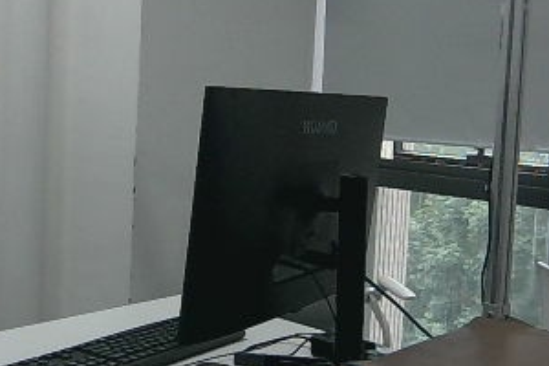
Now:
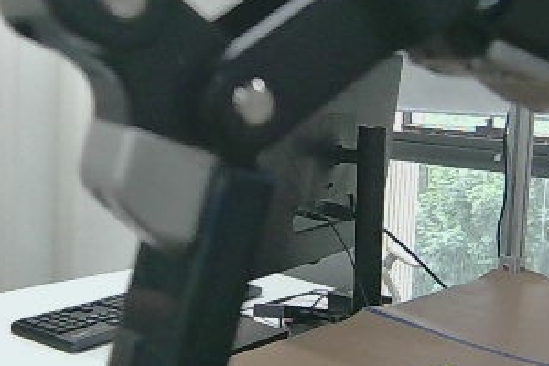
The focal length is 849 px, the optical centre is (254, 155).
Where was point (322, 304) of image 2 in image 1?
[305, 350]
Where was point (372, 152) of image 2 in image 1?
[353, 201]
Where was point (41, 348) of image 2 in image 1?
out of view
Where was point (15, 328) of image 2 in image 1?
out of view
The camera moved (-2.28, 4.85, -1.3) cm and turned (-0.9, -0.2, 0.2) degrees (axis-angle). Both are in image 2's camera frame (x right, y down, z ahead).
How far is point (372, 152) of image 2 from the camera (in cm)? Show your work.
Same point in image 1: (353, 201)
Lens distortion: small
Without the rotation = (353, 201) rotated by (0.9, 0.2, -0.2) degrees = (356, 187)
Shift in y = 187 - 152 = 35 px
Pixels from centre = 187 - 155 = 32 px
Depth = (focal length × move down - pixels from centre × move ahead) / shift = (849 × 4.85 - 32 × (-1.3)) / 35 = (4117.65 - (-41.6)) / 35 = 4159.25 / 35 = 118.8 cm
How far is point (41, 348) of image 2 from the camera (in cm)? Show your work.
Same point in image 1: out of view, so can't triangulate
Depth ≈ 118.8 cm
